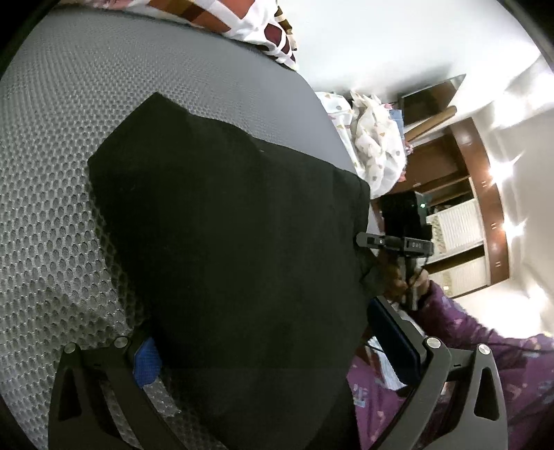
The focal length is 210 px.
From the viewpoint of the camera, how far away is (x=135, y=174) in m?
0.091

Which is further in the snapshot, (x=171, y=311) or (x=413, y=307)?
(x=413, y=307)

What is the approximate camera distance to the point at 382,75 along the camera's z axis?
0.824 m

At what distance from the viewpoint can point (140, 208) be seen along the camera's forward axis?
92mm

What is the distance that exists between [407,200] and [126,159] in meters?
0.378

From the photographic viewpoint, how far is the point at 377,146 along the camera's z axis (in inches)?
34.40

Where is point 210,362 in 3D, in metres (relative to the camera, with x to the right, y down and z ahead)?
(-0.036, 0.068, 0.095)

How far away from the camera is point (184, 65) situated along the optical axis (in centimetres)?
16.9

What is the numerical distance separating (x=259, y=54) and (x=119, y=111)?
41.6 centimetres

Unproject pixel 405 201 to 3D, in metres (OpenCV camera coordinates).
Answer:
(0.220, -0.056, 0.317)

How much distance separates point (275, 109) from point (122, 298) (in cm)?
33.3

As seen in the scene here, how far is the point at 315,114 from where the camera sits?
1.619 ft

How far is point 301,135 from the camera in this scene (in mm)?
356

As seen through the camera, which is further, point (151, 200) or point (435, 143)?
point (435, 143)

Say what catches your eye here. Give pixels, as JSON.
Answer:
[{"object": "black pants", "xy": [228, 242]}, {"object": "grey honeycomb-textured mattress", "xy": [52, 155]}]

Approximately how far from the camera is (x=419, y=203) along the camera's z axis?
0.295 metres

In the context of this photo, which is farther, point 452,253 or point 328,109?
point 452,253

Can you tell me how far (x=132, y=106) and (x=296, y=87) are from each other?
1.552 feet
